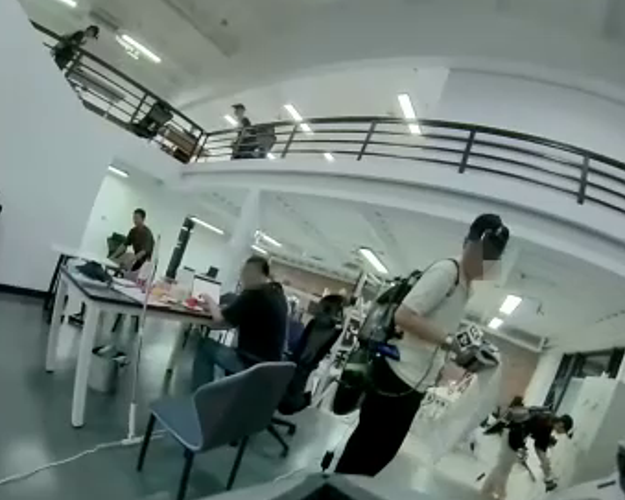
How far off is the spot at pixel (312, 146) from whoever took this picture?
394 cm
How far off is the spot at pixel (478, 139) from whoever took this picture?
288 cm
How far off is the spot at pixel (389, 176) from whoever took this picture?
294 cm
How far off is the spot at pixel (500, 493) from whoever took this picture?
181 cm
